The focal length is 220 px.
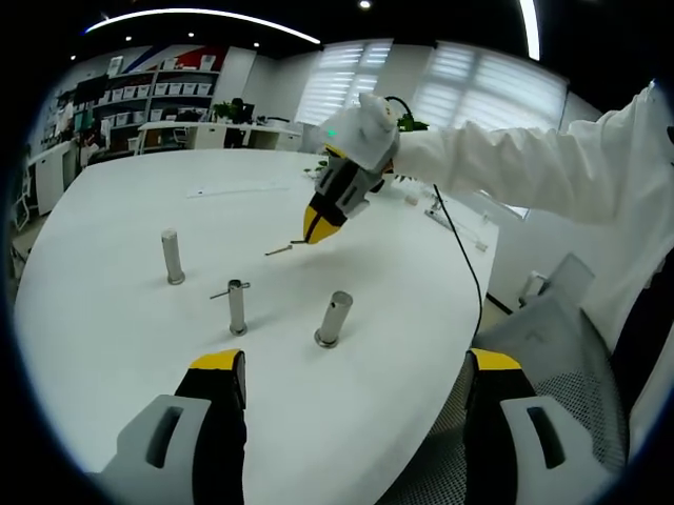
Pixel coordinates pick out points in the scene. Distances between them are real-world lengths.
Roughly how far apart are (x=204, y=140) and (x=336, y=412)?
299.3 cm

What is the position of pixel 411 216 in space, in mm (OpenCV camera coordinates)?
(210, -143, 755)

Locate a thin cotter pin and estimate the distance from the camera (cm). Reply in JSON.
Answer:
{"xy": [280, 250], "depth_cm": 33.5}

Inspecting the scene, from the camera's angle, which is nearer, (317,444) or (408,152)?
(317,444)

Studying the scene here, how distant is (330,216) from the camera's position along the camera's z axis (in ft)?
0.901

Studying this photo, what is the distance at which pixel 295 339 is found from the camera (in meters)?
0.216

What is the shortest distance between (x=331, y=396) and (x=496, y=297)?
2471 mm

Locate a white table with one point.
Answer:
[105, 347]

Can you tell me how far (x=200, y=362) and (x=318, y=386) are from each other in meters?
0.129

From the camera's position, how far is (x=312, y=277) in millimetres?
311

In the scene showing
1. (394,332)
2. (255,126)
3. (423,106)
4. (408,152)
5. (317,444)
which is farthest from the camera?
(255,126)

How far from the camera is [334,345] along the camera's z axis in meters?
0.225

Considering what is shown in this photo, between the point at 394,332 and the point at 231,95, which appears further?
the point at 231,95

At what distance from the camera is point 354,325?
0.852 feet

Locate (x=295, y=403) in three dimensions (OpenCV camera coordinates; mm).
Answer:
(-48, 126, 157)

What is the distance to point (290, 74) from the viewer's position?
3.453 meters

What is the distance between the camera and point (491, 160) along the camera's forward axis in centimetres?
21.8

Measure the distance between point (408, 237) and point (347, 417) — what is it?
0.476 metres

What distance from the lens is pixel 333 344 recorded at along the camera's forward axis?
225 millimetres
